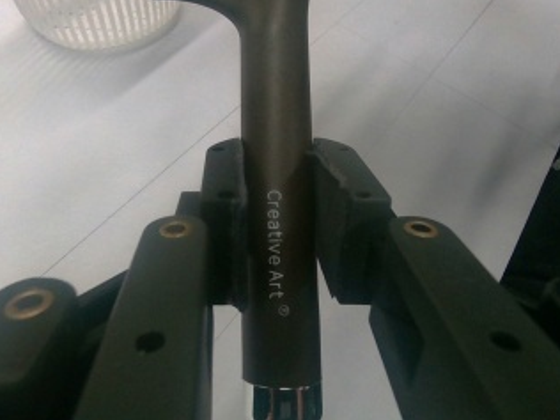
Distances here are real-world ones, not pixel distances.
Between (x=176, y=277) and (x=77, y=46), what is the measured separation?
267 millimetres

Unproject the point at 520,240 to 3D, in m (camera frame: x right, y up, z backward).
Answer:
(0.152, -0.019, -0.255)

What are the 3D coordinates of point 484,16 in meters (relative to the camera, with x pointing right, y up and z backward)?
(0.190, 0.180, -0.370)

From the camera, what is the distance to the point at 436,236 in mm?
78

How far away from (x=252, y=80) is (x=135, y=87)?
19.2cm

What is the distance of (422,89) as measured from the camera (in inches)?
12.11

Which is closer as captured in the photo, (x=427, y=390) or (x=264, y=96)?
(x=427, y=390)

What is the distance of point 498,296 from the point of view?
0.209 feet

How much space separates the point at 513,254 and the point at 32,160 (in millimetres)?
302

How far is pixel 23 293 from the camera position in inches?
2.38

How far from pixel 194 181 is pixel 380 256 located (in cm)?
17.1

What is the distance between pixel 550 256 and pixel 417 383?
240 mm

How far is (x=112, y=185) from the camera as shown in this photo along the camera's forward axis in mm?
225

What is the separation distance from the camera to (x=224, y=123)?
0.854ft

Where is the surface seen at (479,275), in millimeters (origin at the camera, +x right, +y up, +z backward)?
(34, -11, -68)

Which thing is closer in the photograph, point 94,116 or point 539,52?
point 94,116

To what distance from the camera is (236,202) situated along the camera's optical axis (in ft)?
0.277

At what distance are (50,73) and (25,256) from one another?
5.47 inches

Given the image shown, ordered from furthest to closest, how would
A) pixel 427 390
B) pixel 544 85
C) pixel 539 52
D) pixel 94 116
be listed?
pixel 539 52
pixel 544 85
pixel 94 116
pixel 427 390

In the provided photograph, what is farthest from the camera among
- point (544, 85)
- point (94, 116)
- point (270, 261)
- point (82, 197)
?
point (544, 85)

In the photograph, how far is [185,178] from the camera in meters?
0.235

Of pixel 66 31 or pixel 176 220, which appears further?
pixel 66 31

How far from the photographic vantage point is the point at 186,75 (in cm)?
27.7
